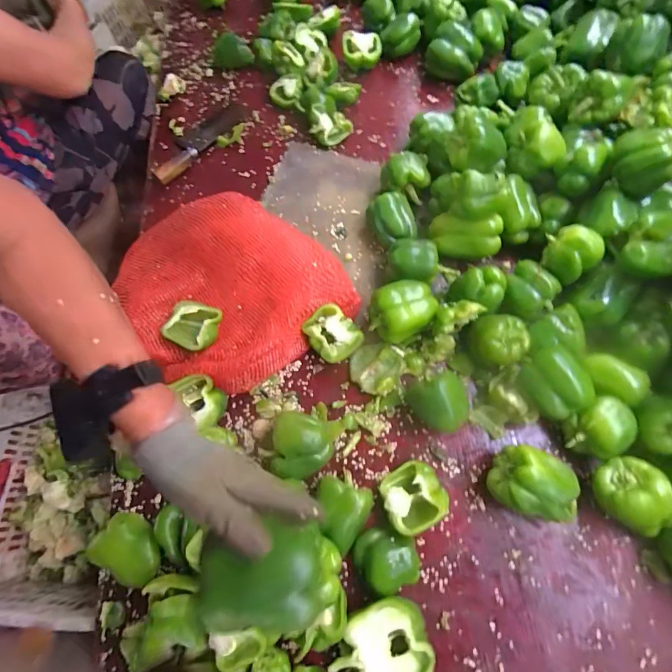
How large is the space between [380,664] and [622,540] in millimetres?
386

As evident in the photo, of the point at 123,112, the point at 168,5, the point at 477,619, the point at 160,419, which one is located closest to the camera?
the point at 160,419

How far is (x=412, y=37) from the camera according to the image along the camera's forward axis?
0.89m

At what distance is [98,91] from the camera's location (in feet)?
2.47

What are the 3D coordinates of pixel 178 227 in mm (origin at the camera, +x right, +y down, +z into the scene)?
(-286, -198, 696)

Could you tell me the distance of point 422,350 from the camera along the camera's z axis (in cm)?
64.2

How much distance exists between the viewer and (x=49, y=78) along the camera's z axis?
24.23 inches

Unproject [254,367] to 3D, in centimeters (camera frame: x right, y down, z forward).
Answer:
(-13.3, 5.1, 62.3)

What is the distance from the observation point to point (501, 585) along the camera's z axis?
1.792ft

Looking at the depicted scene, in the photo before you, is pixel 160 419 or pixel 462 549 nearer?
pixel 160 419

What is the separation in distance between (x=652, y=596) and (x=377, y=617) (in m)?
0.39

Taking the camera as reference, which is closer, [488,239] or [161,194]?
[488,239]

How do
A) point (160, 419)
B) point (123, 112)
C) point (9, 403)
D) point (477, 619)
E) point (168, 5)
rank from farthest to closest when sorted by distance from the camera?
1. point (168, 5)
2. point (123, 112)
3. point (9, 403)
4. point (477, 619)
5. point (160, 419)

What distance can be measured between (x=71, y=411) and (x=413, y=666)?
1.604 ft

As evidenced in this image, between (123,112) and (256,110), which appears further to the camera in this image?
(256,110)

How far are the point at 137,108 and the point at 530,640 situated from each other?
1186mm

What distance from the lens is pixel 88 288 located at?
306 millimetres

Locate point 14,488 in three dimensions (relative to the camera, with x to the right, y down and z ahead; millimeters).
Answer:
(-584, 277, 695)

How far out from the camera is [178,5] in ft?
3.39

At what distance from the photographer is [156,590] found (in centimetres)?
50.3

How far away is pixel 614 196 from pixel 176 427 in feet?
2.29

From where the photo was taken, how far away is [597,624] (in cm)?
53.0

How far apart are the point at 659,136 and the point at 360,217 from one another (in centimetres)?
46.4
